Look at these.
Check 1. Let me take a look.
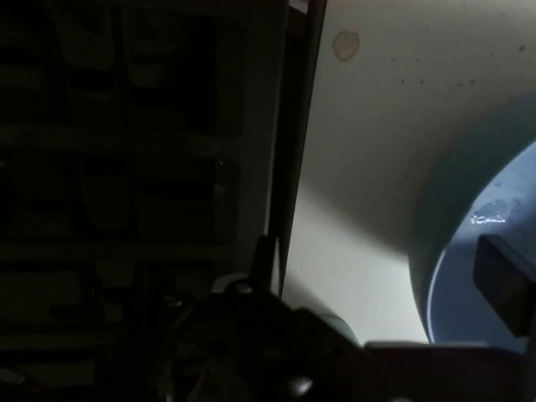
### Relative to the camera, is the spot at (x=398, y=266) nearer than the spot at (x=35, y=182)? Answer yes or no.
no

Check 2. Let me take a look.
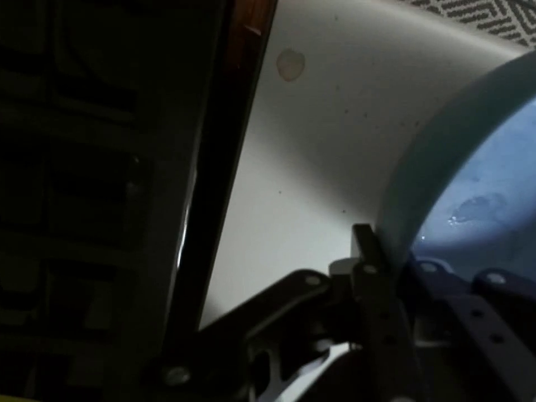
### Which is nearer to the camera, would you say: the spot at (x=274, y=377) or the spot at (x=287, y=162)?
Closer: the spot at (x=274, y=377)

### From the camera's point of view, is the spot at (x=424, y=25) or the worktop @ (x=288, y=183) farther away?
the worktop @ (x=288, y=183)

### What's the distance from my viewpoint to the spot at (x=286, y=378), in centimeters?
Around 11.2 centimeters.

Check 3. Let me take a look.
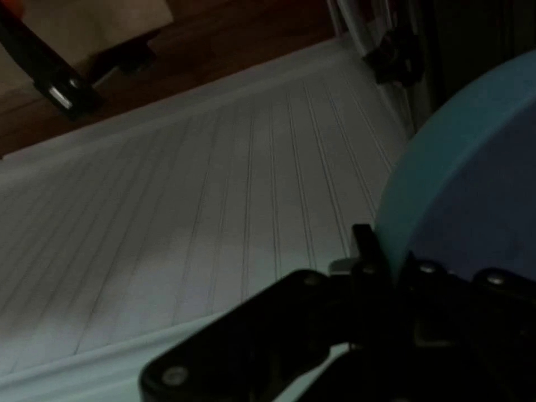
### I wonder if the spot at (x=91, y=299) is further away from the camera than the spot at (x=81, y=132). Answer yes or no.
no

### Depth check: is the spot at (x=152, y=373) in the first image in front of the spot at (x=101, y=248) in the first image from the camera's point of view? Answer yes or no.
yes

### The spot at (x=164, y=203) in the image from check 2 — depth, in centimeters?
About 19.9 centimeters.

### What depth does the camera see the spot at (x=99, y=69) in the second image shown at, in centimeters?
Close to 17.8 centimeters.

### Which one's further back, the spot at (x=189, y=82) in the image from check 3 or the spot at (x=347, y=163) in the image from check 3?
Farther: the spot at (x=189, y=82) in the image from check 3

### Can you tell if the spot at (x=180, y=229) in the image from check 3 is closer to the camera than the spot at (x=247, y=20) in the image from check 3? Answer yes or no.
yes

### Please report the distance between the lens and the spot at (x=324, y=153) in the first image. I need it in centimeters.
It's 22.2 centimeters away.

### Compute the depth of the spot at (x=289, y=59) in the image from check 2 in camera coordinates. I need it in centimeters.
It's about 19.2 centimeters away.

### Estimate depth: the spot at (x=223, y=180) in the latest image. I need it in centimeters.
Somewhere near 75.0 centimeters.

